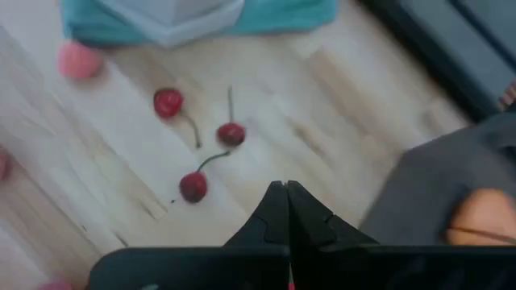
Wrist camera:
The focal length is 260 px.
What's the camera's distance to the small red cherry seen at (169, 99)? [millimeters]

200

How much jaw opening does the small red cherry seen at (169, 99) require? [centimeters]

2.1

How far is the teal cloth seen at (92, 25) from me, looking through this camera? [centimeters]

19.9

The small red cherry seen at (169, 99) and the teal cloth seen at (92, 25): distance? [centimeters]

8.3

